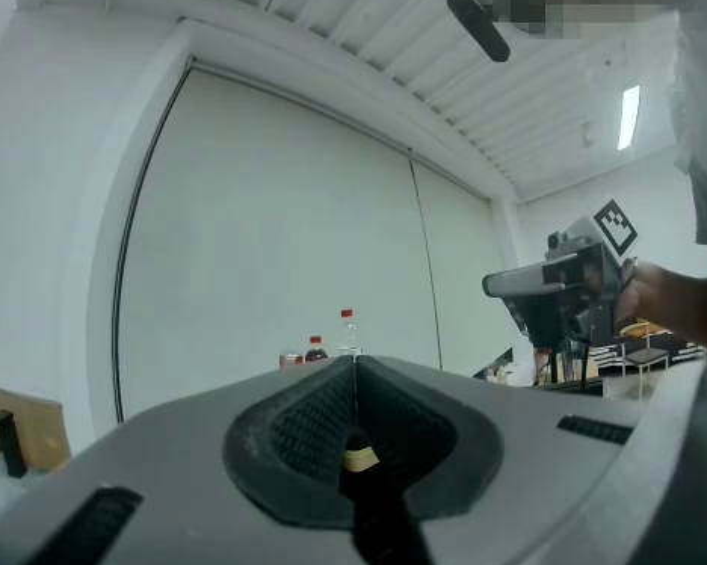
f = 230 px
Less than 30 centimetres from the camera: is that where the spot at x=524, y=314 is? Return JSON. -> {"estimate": true}
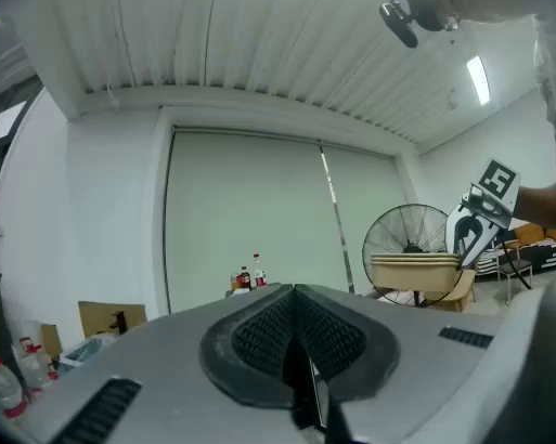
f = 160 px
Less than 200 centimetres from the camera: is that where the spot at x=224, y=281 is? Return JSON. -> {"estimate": true}
